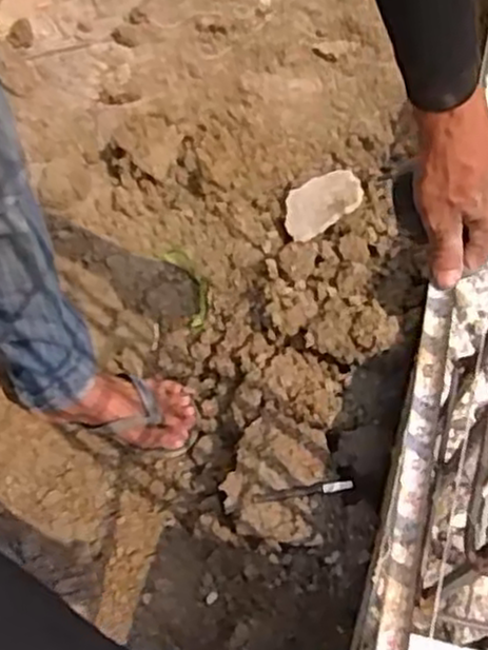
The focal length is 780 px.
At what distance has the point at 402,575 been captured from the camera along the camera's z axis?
0.485 meters

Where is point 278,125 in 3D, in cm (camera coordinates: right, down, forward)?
(6.1, -32.2, 130.8)

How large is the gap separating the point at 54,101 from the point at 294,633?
100.8 cm

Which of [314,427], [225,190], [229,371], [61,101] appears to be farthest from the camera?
[61,101]

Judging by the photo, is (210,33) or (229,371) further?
(210,33)

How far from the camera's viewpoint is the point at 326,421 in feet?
3.179

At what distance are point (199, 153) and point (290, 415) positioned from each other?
509 mm

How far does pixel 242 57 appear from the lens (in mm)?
1393

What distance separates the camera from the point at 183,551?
969 millimetres

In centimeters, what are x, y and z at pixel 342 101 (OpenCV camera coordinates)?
(16.6, -36.7, 131.8)

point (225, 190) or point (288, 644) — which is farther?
point (225, 190)

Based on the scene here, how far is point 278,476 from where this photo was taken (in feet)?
3.008

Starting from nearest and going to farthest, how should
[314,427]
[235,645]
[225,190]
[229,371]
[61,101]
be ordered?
[235,645], [314,427], [229,371], [225,190], [61,101]

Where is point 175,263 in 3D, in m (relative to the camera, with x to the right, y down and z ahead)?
(-0.098, -0.087, 1.184)

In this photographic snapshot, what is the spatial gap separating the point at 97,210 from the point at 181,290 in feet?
0.724

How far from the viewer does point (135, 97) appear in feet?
4.560

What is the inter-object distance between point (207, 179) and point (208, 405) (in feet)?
1.235

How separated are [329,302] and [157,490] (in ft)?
1.100

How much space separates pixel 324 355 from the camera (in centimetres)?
101.7

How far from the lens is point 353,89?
1326 mm

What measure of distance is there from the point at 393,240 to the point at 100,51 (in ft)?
2.381

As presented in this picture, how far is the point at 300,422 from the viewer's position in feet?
3.148
